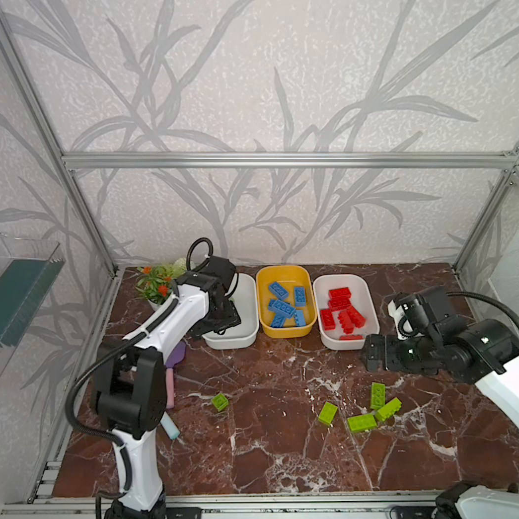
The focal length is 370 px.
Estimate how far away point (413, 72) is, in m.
0.825
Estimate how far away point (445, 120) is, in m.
0.913
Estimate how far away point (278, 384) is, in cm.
96.3
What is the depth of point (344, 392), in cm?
94.7
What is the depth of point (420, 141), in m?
0.950
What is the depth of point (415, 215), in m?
1.133
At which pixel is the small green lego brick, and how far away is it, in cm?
(329, 411), 90.1 cm
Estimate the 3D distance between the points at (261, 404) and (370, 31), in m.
0.874
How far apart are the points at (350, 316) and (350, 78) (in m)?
0.600
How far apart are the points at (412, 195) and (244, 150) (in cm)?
50.6
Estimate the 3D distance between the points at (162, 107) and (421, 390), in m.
0.957
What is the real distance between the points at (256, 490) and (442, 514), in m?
0.371
